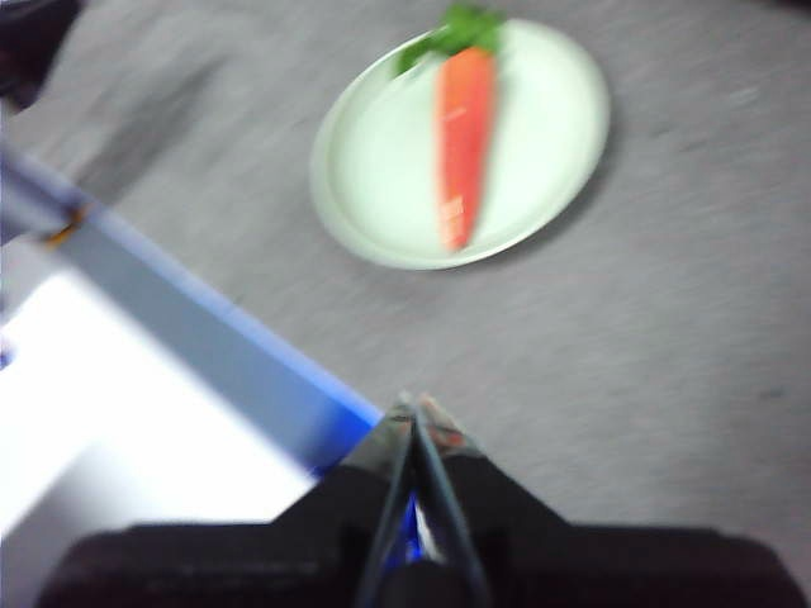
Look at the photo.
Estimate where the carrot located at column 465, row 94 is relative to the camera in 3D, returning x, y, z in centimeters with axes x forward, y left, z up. (38.9, -3.4, 14.2)
